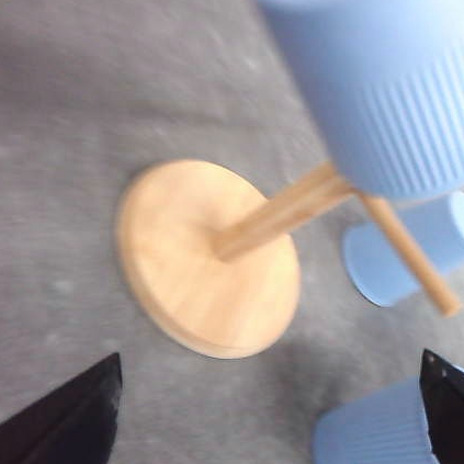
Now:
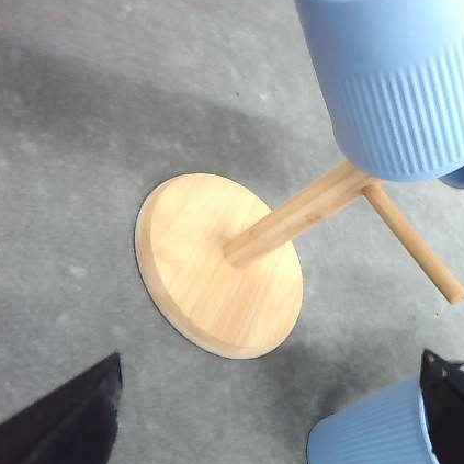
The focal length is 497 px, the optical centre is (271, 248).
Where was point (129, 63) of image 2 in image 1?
[103, 41]
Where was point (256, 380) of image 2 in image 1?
[256, 379]
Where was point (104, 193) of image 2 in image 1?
[85, 195]
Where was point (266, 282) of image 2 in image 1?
[262, 275]
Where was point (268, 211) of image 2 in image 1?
[260, 199]
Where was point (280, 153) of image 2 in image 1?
[272, 127]
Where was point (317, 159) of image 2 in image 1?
[312, 130]
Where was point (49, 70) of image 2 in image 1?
[15, 60]
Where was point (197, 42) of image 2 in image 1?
[177, 8]
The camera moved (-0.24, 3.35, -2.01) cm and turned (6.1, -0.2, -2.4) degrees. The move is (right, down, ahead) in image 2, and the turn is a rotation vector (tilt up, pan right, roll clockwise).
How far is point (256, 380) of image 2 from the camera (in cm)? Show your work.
Match in image 1: (256, 379)
Lens distortion: small
Without the rotation = (256, 379) rotated by (-6.1, 0.2, 2.4) degrees = (250, 437)
Disparity in y = 437 − 380 = 57 px
Pixels from centre = 437 − 248 = 189 px
Depth = (focal length × move down − pixels from centre × move ahead) / disparity = (497 × 3.35 − 189 × (-2.01)) / 57 = (1664.95 − (-379.89)) / 57 = 2044.84 / 57 = 35.9 cm
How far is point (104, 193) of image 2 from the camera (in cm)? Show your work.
Match in image 1: (85, 195)
Lens distortion: small
Without the rotation = (85, 195) rotated by (-6.1, 0.2, 2.4) degrees = (89, 240)
Disparity in y = 240 − 193 = 47 px
Pixels from centre = 240 − 248 = -8 px
Depth = (focal length × move down − pixels from centre × move ahead) / disparity = (497 × 3.35 − (-8) × (-2.01)) / 47 = (1664.95 − 16.08) / 47 = 1648.87 / 47 = 35.1 cm
